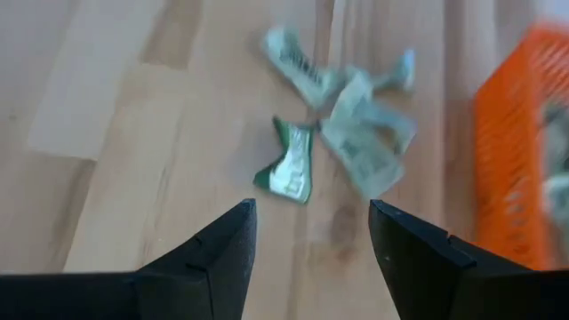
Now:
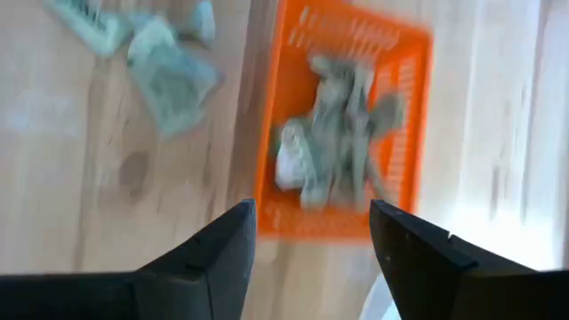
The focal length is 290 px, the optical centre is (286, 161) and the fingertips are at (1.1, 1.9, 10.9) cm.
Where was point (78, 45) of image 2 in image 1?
[295, 99]
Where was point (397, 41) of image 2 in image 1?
out of view
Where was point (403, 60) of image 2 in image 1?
out of view
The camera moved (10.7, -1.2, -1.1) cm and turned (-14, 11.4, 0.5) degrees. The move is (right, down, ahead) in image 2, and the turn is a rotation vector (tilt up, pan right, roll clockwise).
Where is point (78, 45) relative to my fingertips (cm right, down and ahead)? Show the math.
In image 1: (295, 99)
Lens distortion: small
With the camera's turn undone = (295, 99) rotated by (14, -11.4, -0.5) degrees = (234, 18)
Parallax in x = 234 − 78 = 156 px
Pixels from centre = 234 − 286 = -52 px
Depth = (focal length × move right − pixels from centre × move ahead) / parallax = (290 × 10.7 − (-52) × (-1.1)) / 156 = (3103 − 57.2) / 156 = 3045.8 / 156 = 19.5 cm
Right of the camera ≈ -14.2 cm
Down from the camera ≈ -7.9 cm
Offset = (right, down, depth) − fingertips = (-14.2, -7.9, 19.5) − (1.1, 1.9, 10.9) = (-15.3, -9.8, 8.6) cm
Between the fingers? no
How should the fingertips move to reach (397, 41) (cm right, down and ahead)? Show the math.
In image 1: out of view, so can't triangulate
Depth by eye ≈ 22.0 cm
Right of the camera = (x − centre x) × depth / focal length = (397 − 286) × 22.0 / 290 = 8.4 cm
Down from the camera = (y − centre y) × depth / focal length = (41 − 161) × 22.0 / 290 = -9.1 cm
Offset = (right, down, depth) − fingertips = (8.4, -9.1, 22.0) − (1.1, 1.9, 10.9) = (7.3, -11.0, 11.1) cm
Between the fingers? no
